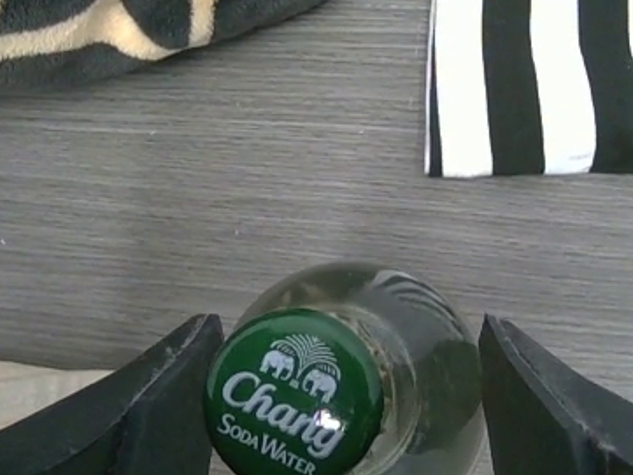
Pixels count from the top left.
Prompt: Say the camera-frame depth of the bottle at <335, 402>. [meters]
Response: about 0.108 m

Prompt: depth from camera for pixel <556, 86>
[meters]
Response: about 0.254 m

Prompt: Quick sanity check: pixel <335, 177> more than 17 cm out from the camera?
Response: yes

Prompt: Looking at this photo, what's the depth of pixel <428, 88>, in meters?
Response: about 0.266 m

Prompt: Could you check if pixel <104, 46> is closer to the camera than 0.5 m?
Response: yes

